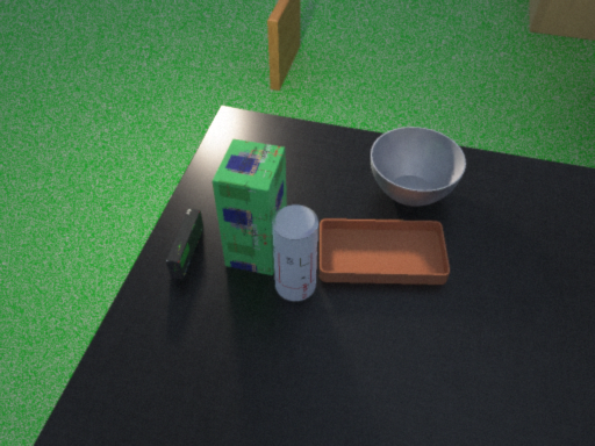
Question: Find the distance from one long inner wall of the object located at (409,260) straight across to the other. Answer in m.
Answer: 0.09 m.

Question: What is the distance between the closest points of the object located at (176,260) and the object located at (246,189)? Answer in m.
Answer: 0.05 m.

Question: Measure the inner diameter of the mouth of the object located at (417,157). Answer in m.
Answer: 0.13 m.

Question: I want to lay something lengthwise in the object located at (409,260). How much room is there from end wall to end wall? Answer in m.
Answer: 0.17 m.

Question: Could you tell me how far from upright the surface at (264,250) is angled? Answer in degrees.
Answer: 0°.

